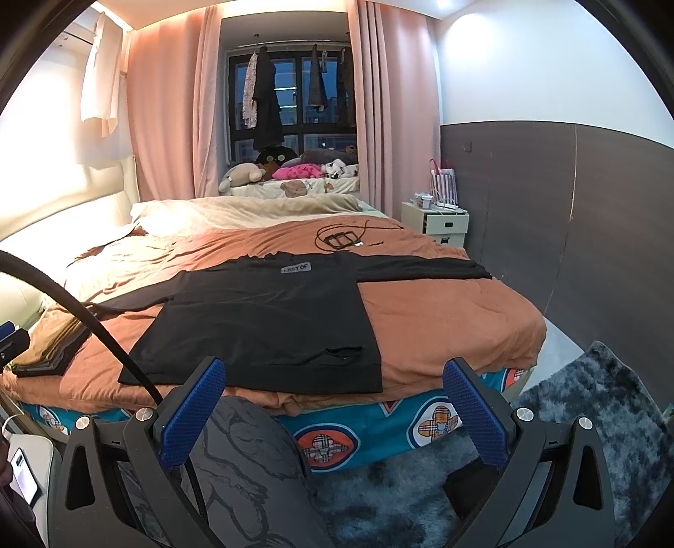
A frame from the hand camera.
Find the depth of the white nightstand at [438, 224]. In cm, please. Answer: Approximately 174.4cm.
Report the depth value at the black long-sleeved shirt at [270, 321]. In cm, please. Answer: Approximately 53.3cm.
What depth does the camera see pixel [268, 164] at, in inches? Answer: Approximately 89.4in.
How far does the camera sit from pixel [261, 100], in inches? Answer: Approximately 70.3in.
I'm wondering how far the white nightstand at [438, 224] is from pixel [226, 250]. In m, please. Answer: Approximately 1.406m.
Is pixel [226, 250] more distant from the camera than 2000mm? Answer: No.
